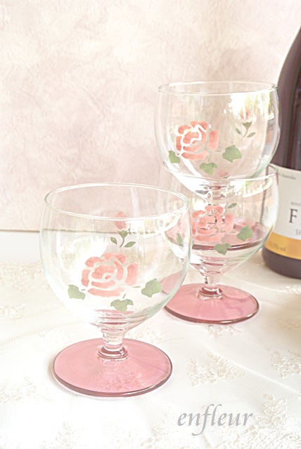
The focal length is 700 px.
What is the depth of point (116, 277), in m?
0.373
